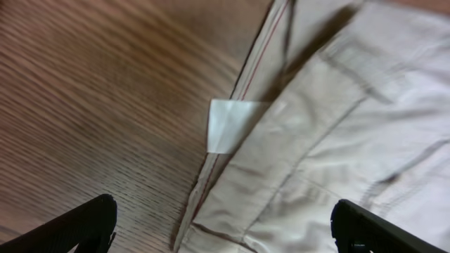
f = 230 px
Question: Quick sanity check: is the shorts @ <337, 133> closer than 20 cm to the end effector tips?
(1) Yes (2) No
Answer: (1)

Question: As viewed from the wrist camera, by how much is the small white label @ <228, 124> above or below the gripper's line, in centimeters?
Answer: up by 0.4 cm

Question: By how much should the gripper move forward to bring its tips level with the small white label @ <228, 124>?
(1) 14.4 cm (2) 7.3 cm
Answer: (2)

